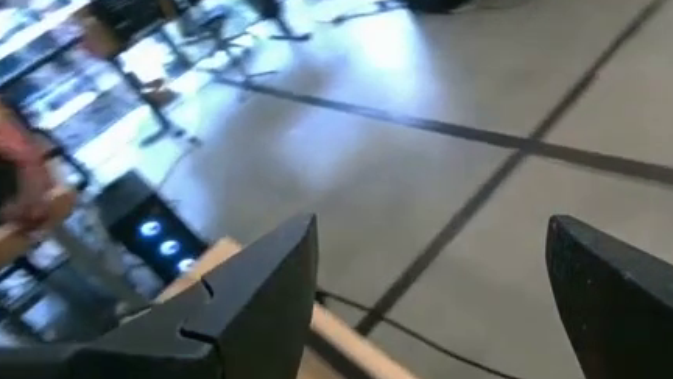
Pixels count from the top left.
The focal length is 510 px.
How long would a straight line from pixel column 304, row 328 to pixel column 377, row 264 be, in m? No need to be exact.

1.84 metres

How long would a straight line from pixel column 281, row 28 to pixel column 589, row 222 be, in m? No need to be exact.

3.87 metres

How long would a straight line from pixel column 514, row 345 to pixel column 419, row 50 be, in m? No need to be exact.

2.26 metres

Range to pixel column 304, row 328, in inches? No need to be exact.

4 inches

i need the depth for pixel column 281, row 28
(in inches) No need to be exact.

189 inches

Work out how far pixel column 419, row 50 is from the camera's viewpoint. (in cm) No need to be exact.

320 centimetres

